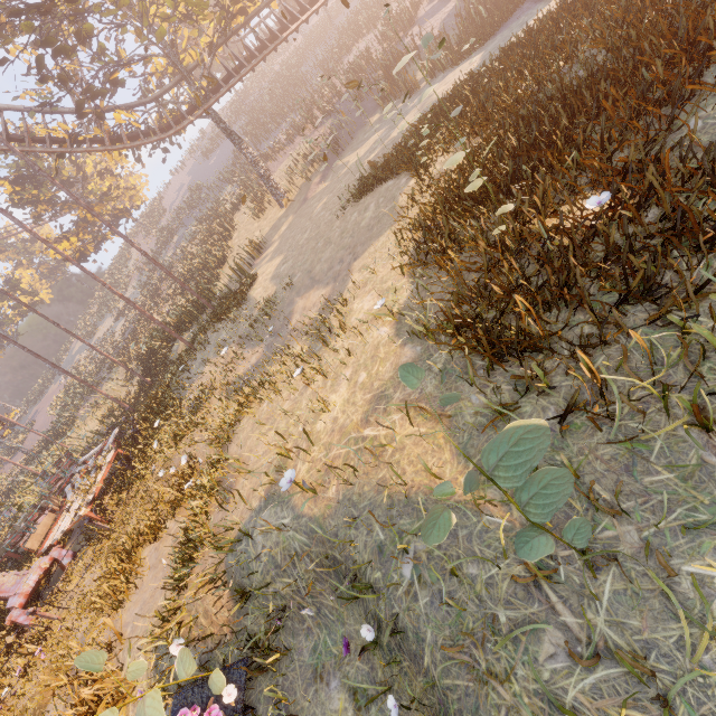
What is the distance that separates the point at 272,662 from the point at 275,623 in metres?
0.48

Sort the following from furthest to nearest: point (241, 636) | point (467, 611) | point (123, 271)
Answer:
point (123, 271) > point (241, 636) > point (467, 611)

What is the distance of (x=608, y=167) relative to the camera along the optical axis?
12.5ft

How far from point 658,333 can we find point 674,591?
1634 mm

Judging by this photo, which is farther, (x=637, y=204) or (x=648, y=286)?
(x=637, y=204)

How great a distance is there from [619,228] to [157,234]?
57964mm

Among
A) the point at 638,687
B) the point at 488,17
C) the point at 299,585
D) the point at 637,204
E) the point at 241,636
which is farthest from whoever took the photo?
the point at 488,17

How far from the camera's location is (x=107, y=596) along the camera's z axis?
24.2 ft

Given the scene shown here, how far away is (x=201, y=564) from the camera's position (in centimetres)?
493

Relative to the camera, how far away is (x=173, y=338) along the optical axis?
64.0 ft

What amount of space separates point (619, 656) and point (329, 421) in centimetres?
355

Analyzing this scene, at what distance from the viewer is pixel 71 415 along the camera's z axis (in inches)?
1277

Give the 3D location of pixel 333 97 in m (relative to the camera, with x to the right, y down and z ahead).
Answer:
(-1.90, -20.56, 28.30)

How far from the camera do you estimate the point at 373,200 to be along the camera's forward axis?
1063 cm

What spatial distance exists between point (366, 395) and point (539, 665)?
298 centimetres

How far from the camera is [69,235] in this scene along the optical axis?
3241 cm

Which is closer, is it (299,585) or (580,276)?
(580,276)

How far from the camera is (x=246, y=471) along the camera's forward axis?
5688 mm

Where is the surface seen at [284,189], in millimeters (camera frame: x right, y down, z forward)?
(-5159, -11853, 25203)

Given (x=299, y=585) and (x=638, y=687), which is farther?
(x=299, y=585)

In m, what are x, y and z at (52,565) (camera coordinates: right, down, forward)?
(-9.43, 6.40, 11.04)

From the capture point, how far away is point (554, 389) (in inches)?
109

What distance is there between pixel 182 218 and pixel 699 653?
5381cm
